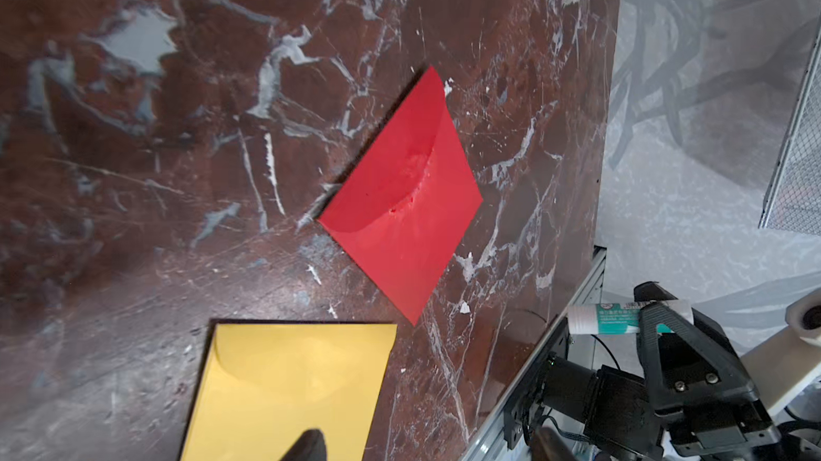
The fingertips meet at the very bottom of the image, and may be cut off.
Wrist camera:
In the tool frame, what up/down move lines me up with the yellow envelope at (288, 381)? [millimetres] down 42
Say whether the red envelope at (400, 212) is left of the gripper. Yes
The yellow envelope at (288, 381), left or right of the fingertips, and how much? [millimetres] left 66
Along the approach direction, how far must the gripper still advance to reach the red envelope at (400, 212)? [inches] 5.1
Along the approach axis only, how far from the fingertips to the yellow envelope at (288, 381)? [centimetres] 6.1
